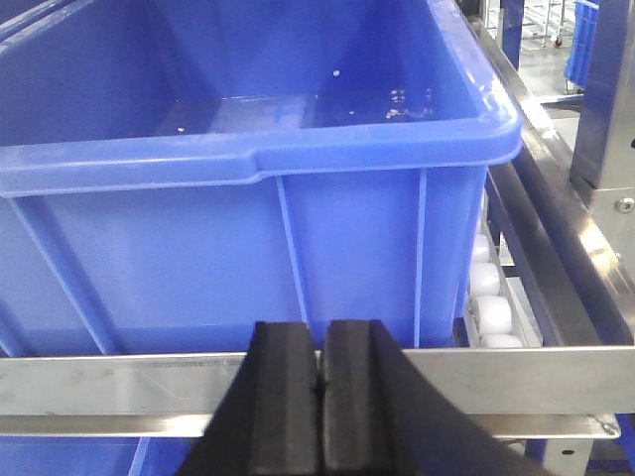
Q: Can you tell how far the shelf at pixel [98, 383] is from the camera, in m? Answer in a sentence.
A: The shelf at pixel [98, 383] appears at a camera distance of 0.337 metres.
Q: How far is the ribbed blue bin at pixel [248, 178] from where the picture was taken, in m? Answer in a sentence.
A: The camera sees the ribbed blue bin at pixel [248, 178] at a depth of 0.219 metres.
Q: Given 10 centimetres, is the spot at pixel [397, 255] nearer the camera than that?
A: No
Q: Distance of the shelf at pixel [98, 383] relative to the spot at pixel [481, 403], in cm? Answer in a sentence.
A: A straight line from the spot at pixel [481, 403] to the shelf at pixel [98, 383] would be 25.4 centimetres long.
